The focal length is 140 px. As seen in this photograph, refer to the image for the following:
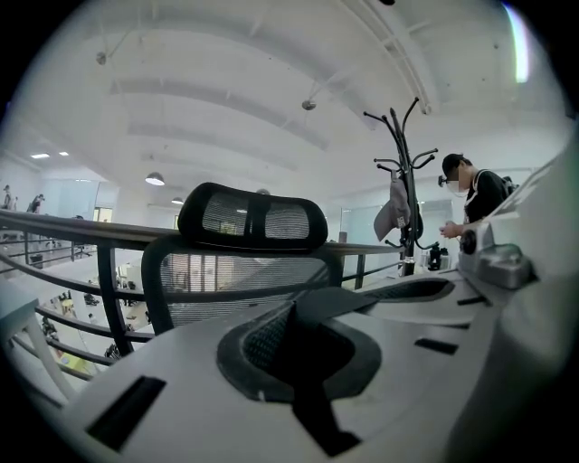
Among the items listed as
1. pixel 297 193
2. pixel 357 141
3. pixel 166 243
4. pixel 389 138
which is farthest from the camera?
pixel 297 193

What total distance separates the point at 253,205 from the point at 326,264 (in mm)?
276

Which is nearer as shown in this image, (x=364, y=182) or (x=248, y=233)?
(x=248, y=233)

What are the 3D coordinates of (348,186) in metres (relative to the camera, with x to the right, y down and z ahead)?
(1.529, -1.192, 3.369)

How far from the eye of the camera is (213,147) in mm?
3083

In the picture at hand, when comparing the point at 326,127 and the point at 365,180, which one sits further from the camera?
the point at 365,180

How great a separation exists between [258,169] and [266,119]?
5.965 ft

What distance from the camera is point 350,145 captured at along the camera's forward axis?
285.9cm

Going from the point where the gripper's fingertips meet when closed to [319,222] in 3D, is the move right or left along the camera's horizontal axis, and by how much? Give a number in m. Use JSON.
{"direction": "right", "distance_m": 0.070}

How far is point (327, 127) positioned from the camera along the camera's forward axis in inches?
100.76

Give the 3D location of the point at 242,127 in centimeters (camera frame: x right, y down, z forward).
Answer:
(-115.0, -243.4, 264.5)

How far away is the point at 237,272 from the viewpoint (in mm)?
308

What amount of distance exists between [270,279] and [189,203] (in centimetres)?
26.3

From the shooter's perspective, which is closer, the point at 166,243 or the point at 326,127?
the point at 166,243

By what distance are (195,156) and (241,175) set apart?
1599 mm

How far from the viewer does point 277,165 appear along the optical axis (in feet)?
13.444

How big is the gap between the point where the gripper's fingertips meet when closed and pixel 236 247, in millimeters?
238

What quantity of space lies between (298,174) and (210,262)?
4.476 metres

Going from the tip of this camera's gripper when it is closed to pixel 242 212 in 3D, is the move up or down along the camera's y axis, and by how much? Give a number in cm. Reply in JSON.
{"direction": "up", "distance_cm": 10.2}

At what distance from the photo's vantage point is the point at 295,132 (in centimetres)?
281.3

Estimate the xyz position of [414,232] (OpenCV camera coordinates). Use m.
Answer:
(0.488, 0.005, 0.430)

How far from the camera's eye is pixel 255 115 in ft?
7.704

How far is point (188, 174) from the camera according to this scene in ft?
12.605

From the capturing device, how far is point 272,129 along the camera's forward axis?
2750 mm

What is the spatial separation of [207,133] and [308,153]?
8.808 ft

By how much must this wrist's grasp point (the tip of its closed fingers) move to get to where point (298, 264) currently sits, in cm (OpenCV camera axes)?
(1.2, 4.0, 26.9)

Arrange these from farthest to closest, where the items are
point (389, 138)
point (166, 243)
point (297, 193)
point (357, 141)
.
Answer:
1. point (297, 193)
2. point (357, 141)
3. point (389, 138)
4. point (166, 243)
